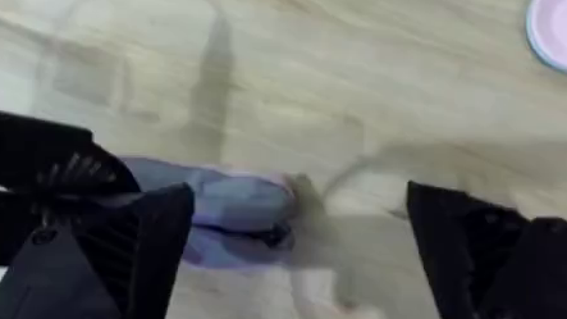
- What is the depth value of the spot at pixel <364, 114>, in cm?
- 38.1 cm
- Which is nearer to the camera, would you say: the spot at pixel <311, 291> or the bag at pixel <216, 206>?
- the bag at pixel <216, 206>
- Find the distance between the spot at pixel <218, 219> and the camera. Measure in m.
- 0.306 m
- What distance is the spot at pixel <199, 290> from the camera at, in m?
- 0.399 m
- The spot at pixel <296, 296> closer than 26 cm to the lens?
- nope
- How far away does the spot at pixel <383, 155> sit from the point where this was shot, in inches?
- 14.8 in
